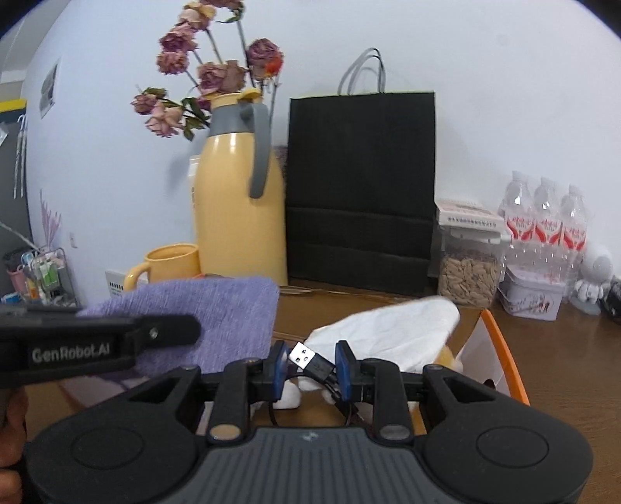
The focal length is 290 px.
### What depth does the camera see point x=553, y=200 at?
The z-distance from the camera to point x=553, y=200 is 37.4 cm.

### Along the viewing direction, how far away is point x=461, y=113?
Point x=461, y=113 has a depth from the camera of 41.3 cm.

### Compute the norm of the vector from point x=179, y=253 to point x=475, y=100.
As the crow flies, point x=179, y=253 to point x=475, y=100 is 60.8 cm.

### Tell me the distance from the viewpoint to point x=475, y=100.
Relative to the camera, point x=475, y=100 sits at a depth of 39.2 cm.

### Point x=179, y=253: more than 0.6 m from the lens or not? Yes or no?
no

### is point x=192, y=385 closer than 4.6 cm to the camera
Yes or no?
no

